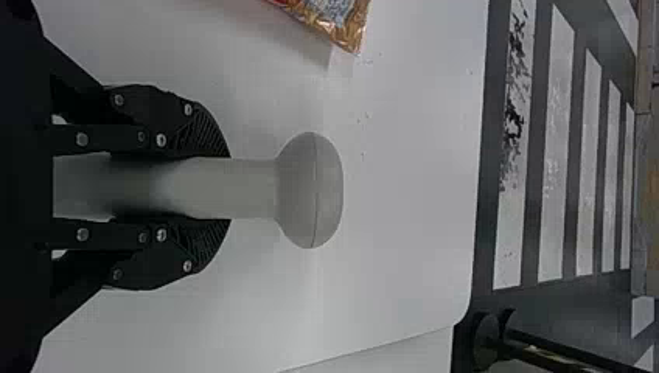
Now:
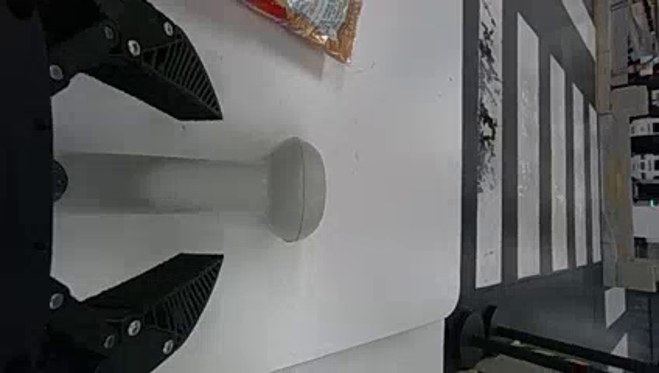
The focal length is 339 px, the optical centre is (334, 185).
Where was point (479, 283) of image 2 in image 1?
[497, 285]
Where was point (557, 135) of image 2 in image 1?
[588, 135]
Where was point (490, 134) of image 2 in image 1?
[516, 131]
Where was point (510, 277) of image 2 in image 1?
[530, 280]
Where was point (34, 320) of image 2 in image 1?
on the gripper
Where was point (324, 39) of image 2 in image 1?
[329, 27]
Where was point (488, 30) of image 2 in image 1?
[520, 22]
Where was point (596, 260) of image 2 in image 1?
[623, 267]
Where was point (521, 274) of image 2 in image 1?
[542, 277]
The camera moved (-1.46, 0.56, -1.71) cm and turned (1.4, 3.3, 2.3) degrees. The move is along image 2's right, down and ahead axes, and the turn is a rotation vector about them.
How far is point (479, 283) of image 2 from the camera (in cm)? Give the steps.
Match in image 1: (497, 285)
Lens distortion: small
Without the rotation = (497, 285) rotated by (-1.4, -3.3, -2.3) degrees = (479, 285)
Disparity in y = 285 − 283 = 2 px, too small to triangulate
Estimated depth ≈ 218.4 cm
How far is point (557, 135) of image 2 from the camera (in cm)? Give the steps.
Match in image 1: (588, 135)
Lens distortion: small
Without the rotation = (588, 135) rotated by (-1.4, -3.3, -2.3) degrees = (556, 136)
Disparity in x = 556 − 557 = -1 px, too small to triangulate
Estimated depth ≈ 356.1 cm
